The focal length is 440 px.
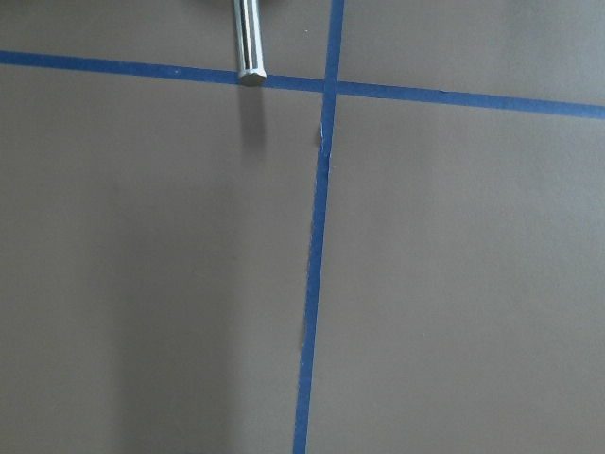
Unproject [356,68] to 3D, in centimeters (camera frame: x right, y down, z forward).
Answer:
(4.1, -12.1, 33.8)

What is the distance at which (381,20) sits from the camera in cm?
33.8

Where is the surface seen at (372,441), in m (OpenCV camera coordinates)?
(0.054, 0.167, 0.338)

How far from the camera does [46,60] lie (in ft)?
1.086

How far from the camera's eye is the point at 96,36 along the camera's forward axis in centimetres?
33.2

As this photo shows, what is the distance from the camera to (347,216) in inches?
13.29

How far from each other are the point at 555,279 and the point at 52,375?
39.4 cm

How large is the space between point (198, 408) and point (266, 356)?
6.5 cm

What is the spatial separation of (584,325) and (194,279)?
1.008 feet

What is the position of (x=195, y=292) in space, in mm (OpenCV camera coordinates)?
(-83, 51, 334)

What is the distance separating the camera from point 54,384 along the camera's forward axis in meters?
0.331

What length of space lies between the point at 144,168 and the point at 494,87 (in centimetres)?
27.8

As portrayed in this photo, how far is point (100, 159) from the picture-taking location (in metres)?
0.332

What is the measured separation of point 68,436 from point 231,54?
31.6 cm

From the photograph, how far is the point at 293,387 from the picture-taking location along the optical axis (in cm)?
33.6

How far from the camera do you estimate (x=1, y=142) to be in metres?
0.330

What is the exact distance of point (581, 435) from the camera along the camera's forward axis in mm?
343

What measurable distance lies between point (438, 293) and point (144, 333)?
228mm
